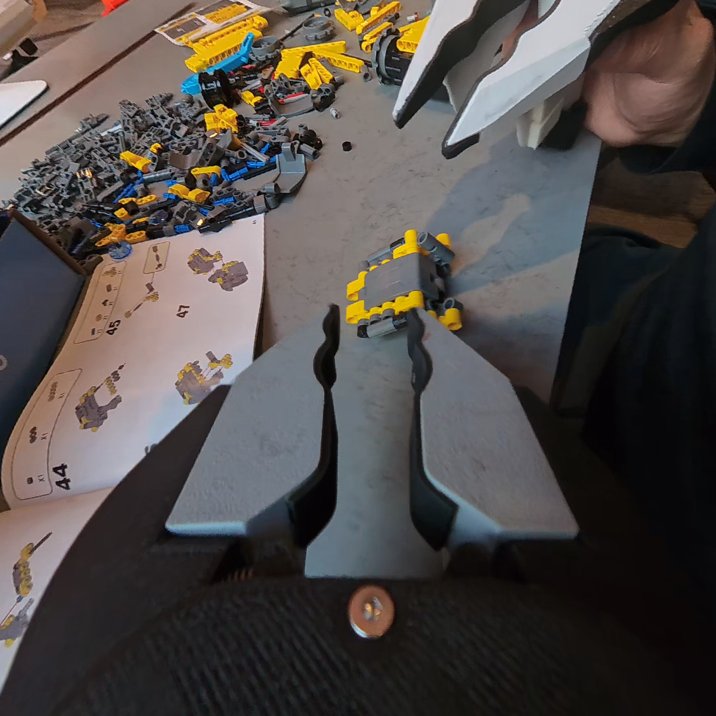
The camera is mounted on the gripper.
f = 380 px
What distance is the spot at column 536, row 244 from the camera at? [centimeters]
21.5 centimeters.

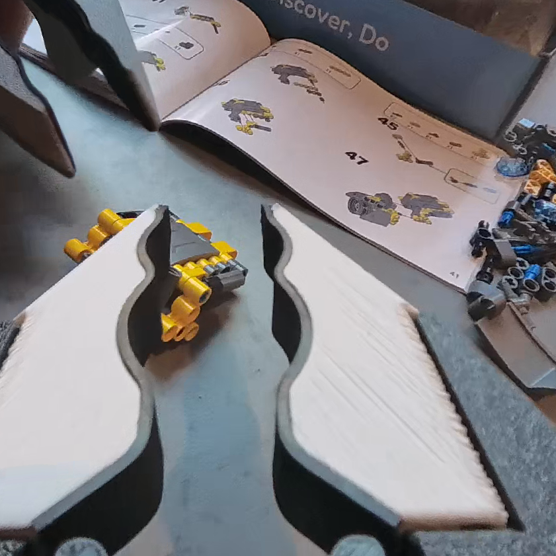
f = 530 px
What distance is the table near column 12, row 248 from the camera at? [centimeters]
21.6 centimeters.

